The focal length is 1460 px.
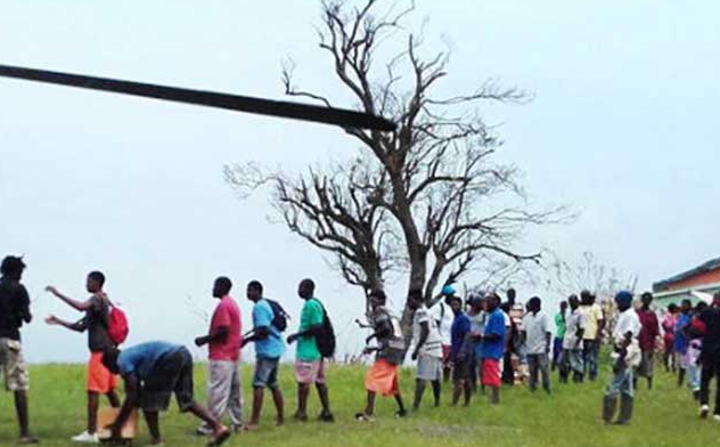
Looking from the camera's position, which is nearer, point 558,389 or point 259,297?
point 259,297

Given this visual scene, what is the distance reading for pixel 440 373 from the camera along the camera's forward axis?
759 inches

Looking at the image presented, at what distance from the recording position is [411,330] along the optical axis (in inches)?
783

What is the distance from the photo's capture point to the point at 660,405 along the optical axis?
21.1m

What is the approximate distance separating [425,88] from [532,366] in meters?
15.1

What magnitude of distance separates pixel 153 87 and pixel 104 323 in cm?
809

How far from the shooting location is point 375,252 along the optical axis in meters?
38.0

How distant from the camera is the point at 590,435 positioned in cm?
1575

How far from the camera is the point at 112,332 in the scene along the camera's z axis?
553 inches

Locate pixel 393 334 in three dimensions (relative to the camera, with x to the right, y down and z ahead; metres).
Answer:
(0.39, 1.32, 17.24)

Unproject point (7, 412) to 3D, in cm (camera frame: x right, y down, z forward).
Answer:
(-412, 220, 1672)

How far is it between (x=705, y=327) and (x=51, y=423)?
8244 mm

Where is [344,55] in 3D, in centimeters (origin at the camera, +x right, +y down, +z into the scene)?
(-41, -428, 3741)

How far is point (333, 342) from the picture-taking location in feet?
55.0

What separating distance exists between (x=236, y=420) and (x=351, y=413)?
3.05 m

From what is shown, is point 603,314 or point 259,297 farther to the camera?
point 603,314

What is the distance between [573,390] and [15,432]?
1139cm

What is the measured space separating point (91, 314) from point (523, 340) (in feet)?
37.2

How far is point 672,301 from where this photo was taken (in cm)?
4434

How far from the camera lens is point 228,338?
1499cm
